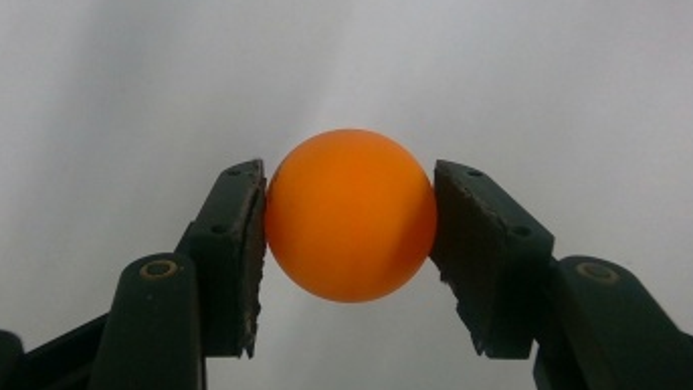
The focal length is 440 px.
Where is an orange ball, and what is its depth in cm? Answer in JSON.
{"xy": [350, 203], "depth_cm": 8.1}
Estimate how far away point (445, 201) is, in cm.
8.9
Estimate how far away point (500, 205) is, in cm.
7.5
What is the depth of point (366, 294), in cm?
8.5
